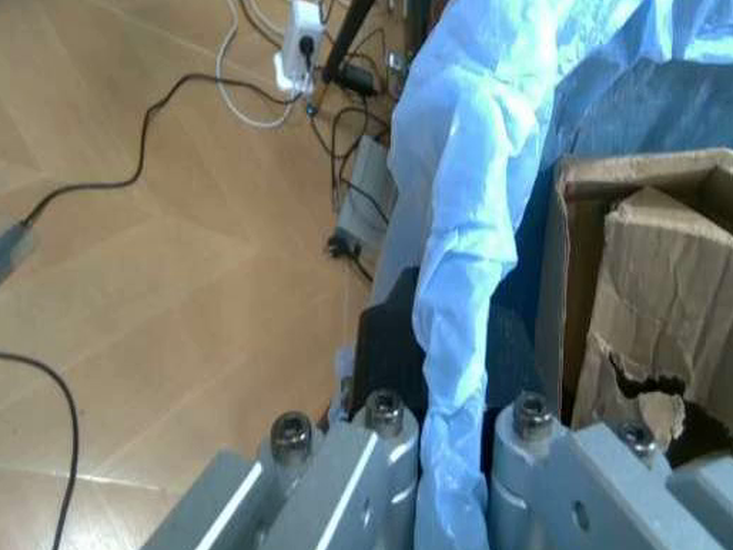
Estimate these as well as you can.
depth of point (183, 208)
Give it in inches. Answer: 38.1 inches
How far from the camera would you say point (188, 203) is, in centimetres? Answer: 97.6 centimetres
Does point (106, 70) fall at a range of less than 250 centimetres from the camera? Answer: yes
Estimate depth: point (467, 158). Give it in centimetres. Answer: 8.5 centimetres
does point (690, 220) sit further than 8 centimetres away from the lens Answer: yes
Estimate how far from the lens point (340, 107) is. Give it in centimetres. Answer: 126.7 centimetres
